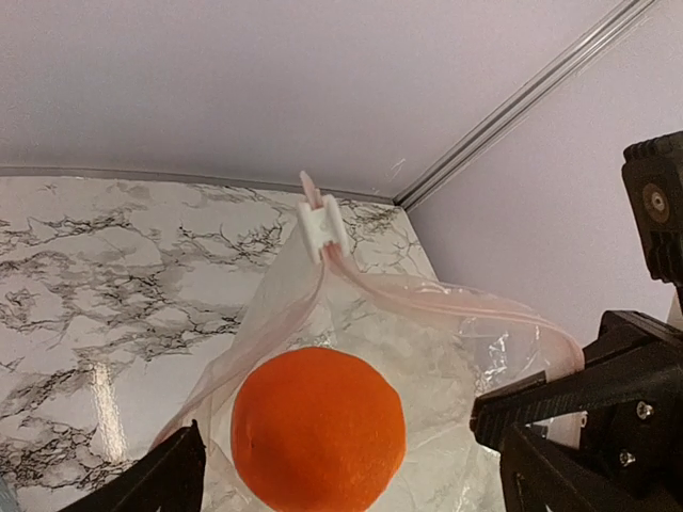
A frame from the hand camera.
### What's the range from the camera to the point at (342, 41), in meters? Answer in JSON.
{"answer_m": 0.367}

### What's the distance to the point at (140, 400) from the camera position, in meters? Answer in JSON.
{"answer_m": 0.273}

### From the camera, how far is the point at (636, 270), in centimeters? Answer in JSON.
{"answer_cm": 44.4}

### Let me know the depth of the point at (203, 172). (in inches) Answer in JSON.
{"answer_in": 18.4}

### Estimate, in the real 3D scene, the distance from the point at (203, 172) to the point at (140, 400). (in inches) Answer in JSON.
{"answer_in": 12.5}

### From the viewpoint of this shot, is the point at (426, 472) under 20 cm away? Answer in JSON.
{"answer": false}

